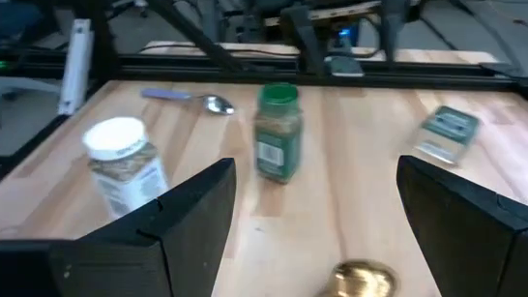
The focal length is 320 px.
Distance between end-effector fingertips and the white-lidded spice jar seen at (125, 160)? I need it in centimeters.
20.4 cm
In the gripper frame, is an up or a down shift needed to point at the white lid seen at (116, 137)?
down
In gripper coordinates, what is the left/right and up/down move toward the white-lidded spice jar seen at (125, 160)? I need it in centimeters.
left 14.7 cm, down 6.2 cm
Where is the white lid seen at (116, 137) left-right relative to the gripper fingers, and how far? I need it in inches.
left 6.1 in
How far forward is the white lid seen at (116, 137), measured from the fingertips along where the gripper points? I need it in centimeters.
13.5 cm
